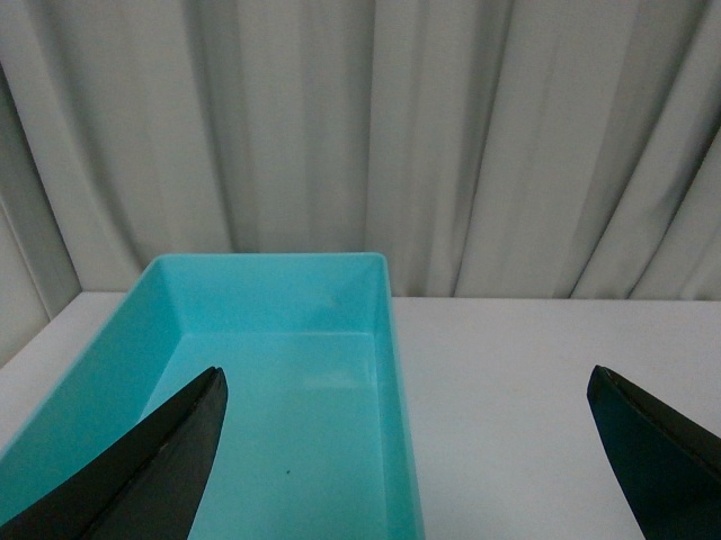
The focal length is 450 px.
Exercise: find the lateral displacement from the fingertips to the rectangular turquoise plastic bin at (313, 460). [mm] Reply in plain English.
To line the gripper up with the rectangular turquoise plastic bin at (313, 460), it needs to move 48 millimetres left.
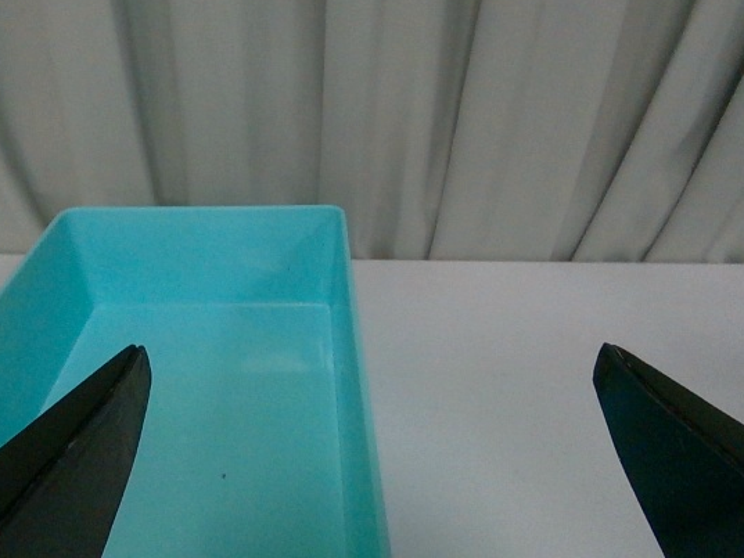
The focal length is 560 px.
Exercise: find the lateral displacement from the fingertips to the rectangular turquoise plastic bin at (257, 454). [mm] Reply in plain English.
To line the gripper up with the rectangular turquoise plastic bin at (257, 454), it needs to move 48 millimetres left.
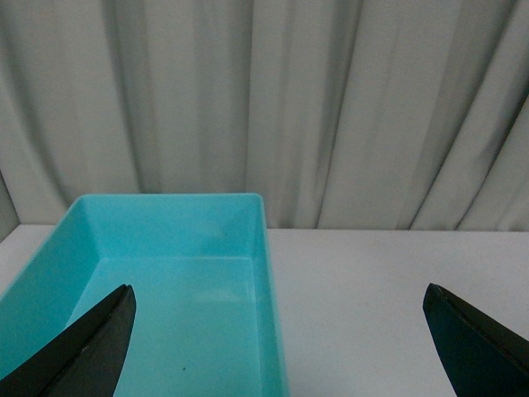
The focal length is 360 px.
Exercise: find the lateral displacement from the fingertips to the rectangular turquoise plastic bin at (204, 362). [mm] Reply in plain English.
To line the gripper up with the rectangular turquoise plastic bin at (204, 362), it needs to move 48 millimetres left.
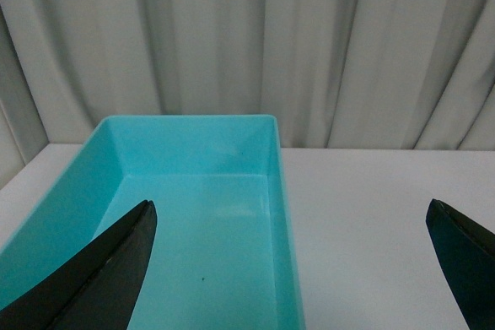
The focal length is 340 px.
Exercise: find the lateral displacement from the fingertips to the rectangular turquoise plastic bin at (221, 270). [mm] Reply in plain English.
To line the gripper up with the rectangular turquoise plastic bin at (221, 270), it needs to move 48 millimetres left.
